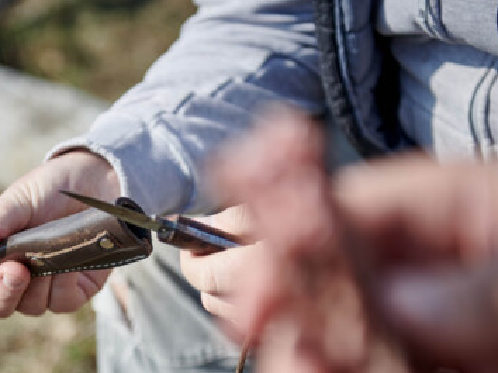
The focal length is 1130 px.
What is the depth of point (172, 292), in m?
0.775
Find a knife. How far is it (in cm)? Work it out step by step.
Location: (169, 227)
Edges: (61, 192), (244, 244)
Apparent size = √((244 - 61)² + (244 - 192)²) = 190 px
Actual size ≈ 9.9 cm
Distance = focal length × actual size / apparent size = 1130 × 9.9 / 190 = 58.9 cm
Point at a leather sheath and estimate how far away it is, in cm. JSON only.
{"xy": [66, 245], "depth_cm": 67.0}
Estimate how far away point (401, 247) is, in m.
0.412
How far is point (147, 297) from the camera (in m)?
0.781
